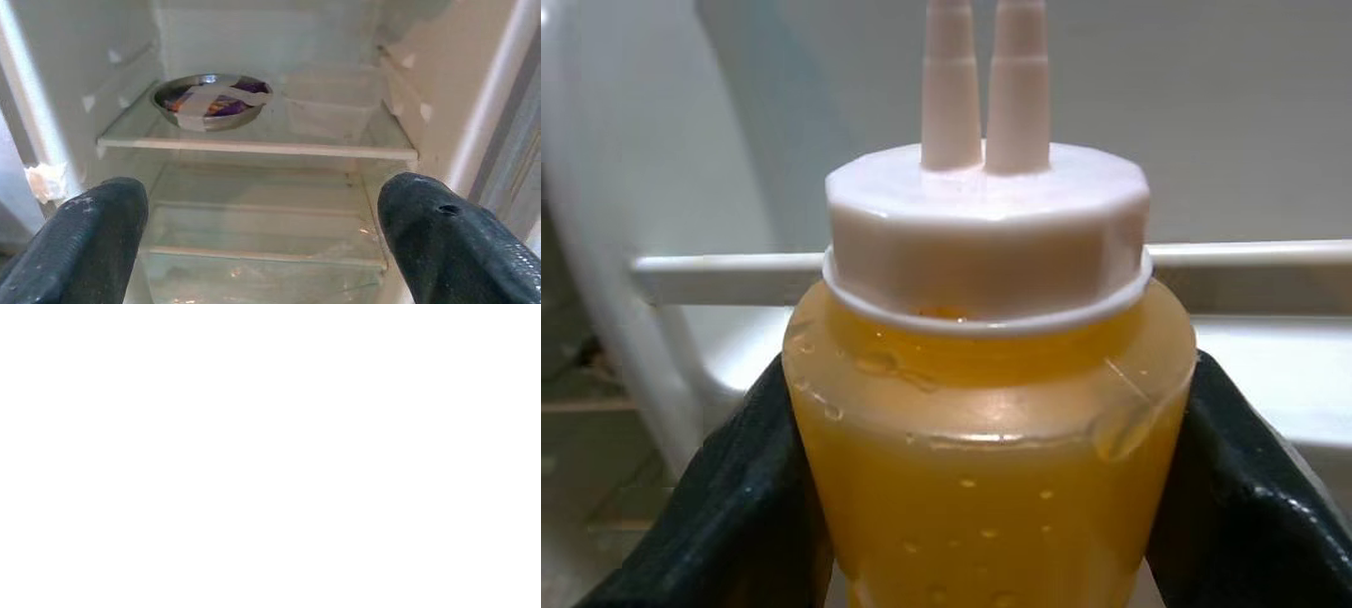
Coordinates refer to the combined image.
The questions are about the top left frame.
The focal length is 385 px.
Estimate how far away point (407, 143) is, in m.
0.45
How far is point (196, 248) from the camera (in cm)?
60.7
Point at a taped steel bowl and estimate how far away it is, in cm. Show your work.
Location: (211, 99)
Edges: (153, 103), (265, 103)
Span in the image = 265 - 153 = 112 px
Actual span: about 14.3 cm
Distance from the camera = focal length * actual span / span in the image = 385 * 14.3 / 112 = 49.2 cm
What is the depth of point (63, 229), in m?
0.07
